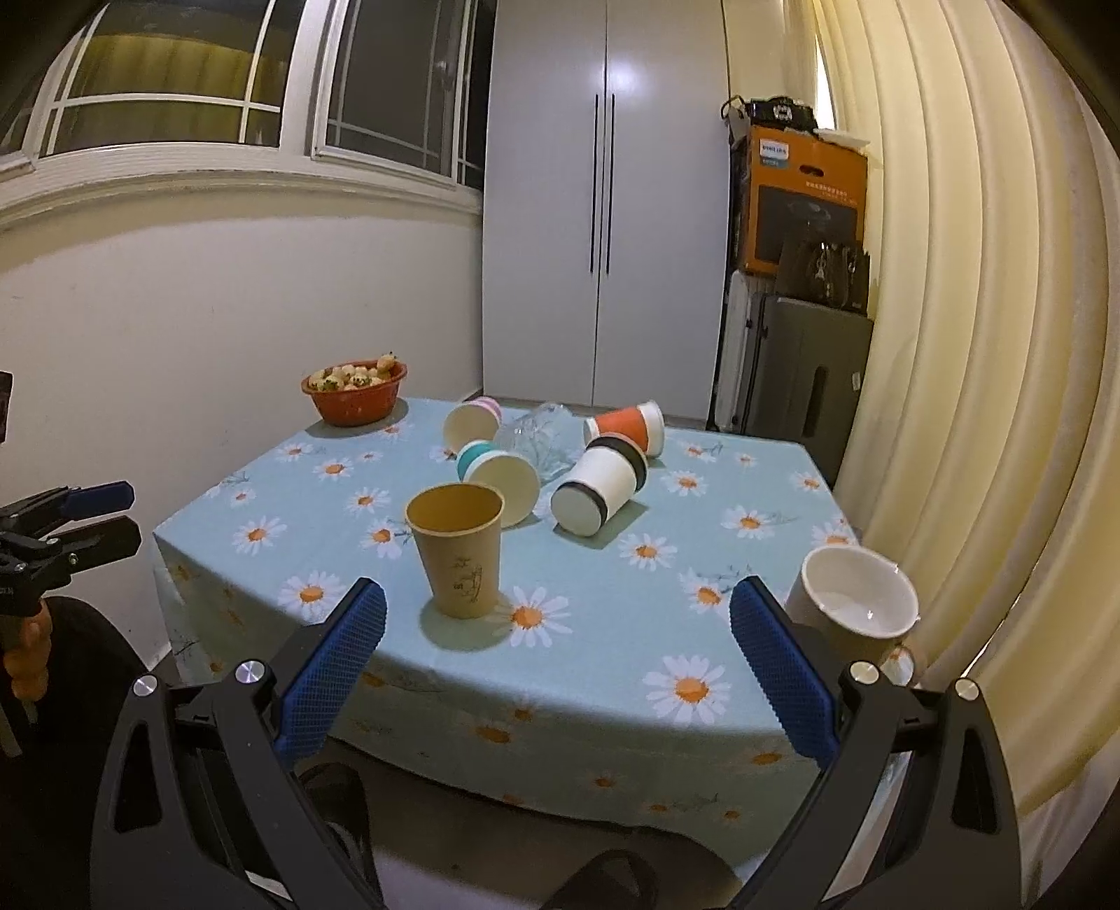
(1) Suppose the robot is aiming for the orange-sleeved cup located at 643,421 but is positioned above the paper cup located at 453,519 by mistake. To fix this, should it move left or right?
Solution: Right
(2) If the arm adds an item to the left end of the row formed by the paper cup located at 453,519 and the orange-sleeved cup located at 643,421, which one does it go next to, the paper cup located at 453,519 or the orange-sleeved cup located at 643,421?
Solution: The paper cup
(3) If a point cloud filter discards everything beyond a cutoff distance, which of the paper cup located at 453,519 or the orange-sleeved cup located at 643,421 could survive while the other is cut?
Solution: The paper cup
